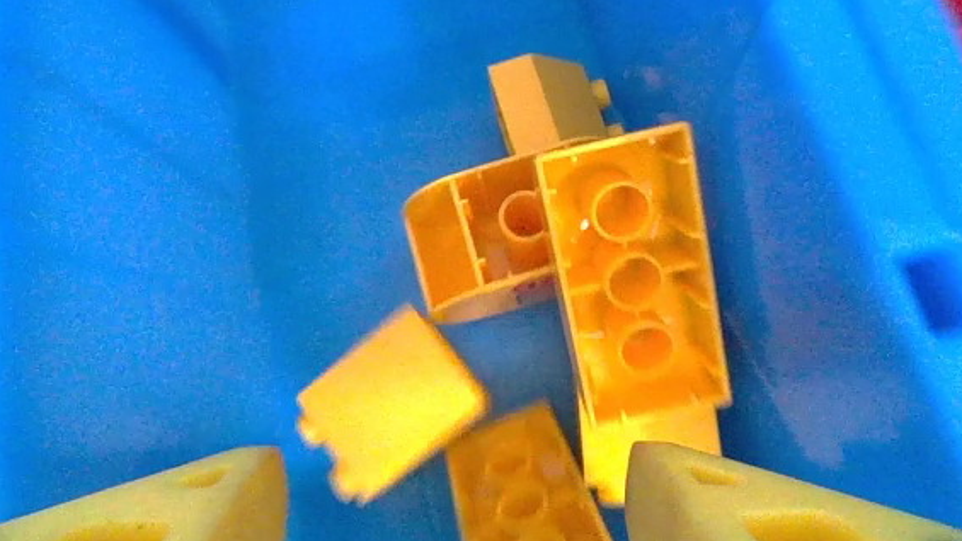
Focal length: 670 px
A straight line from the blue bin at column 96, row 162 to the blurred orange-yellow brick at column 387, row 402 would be 88 millimetres long.
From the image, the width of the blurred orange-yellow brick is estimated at 41 millimetres.
